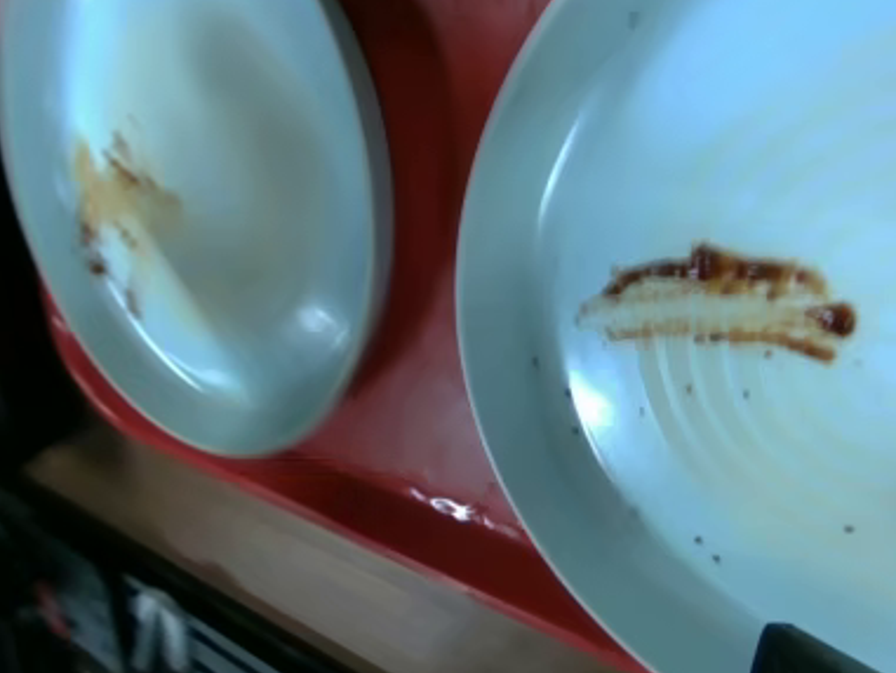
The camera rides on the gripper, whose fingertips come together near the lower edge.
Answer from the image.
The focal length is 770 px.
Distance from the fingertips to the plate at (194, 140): 20.3 centimeters.
